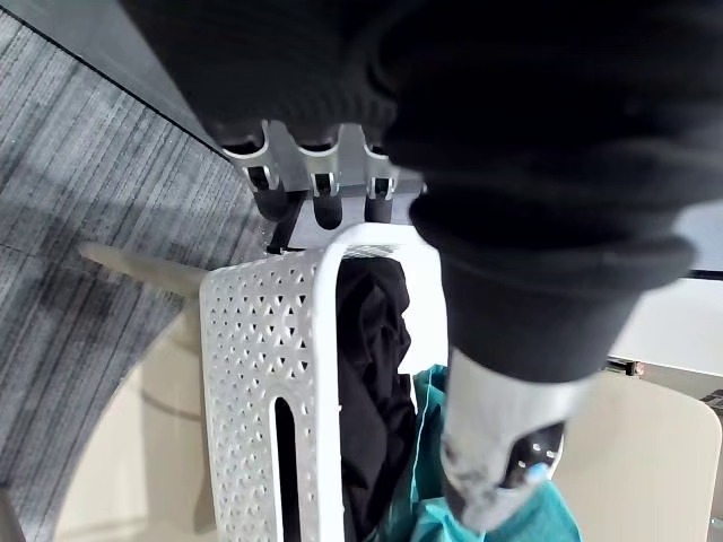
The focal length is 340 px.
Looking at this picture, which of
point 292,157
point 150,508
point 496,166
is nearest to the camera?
point 496,166

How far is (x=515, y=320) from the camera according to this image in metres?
0.056

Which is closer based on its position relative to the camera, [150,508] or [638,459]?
[150,508]

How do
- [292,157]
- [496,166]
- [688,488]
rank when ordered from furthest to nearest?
[688,488] > [292,157] > [496,166]

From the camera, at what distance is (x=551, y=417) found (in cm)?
6.1

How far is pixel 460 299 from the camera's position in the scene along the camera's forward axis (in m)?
0.061

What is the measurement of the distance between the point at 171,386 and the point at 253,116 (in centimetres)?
18.7

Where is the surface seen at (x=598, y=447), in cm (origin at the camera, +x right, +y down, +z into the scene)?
(25.8, 18.7, 38.4)

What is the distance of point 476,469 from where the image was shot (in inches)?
2.84

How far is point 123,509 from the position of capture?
0.609 feet

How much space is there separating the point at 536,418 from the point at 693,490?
1.522 feet

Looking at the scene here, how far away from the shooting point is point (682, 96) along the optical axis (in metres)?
0.034

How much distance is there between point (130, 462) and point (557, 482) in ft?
1.431

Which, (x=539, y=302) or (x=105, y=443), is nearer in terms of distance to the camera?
(x=539, y=302)

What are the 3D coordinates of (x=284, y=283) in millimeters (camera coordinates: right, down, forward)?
(-38, 1, 148)

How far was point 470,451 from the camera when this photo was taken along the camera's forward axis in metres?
0.072

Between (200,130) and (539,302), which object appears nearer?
(539,302)

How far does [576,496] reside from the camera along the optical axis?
38.8 centimetres

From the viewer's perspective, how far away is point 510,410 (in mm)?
63

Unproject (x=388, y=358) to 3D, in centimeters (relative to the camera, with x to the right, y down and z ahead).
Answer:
(1.3, 5.6, 24.7)

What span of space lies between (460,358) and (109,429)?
0.672ft

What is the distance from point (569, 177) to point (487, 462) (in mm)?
57

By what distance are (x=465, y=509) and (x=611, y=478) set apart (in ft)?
1.371
